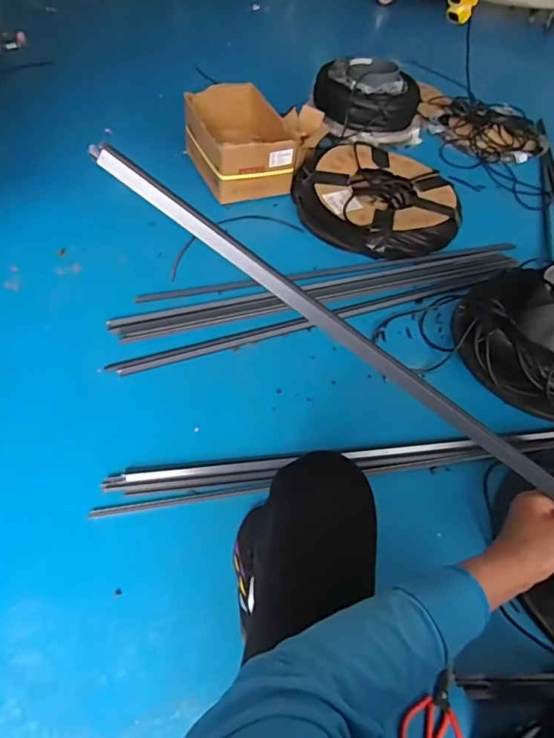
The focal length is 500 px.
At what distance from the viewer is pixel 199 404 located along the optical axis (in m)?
1.133

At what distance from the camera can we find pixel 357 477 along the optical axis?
1.903ft

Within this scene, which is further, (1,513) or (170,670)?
(1,513)

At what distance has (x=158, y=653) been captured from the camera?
32.52 inches

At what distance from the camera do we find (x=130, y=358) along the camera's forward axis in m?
1.176

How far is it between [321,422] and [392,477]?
0.192 m

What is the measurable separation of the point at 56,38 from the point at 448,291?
6.634 feet

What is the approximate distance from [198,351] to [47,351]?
352 mm

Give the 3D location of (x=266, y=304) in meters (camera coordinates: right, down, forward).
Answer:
(-0.027, -0.166, 1.270)

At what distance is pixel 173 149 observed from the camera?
1.745 meters

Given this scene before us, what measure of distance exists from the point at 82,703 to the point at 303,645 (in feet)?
1.946

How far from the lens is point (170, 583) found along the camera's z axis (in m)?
0.888

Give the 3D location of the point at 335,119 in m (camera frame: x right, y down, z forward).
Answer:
(0.215, -0.930, 1.838)

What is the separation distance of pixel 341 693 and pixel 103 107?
214.8 centimetres

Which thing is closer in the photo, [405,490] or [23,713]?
[23,713]

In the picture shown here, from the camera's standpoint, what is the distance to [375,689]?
1.233 feet

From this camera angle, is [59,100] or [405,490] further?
[59,100]

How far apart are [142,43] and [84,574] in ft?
7.471

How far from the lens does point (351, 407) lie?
115.6 cm

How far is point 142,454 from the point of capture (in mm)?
1037

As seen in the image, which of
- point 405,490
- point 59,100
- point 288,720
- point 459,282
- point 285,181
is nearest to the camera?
point 288,720

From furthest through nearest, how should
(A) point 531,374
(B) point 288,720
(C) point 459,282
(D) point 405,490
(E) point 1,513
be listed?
(C) point 459,282, (A) point 531,374, (D) point 405,490, (E) point 1,513, (B) point 288,720

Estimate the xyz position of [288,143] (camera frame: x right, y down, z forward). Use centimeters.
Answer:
(3.2, -67.0, 146.2)
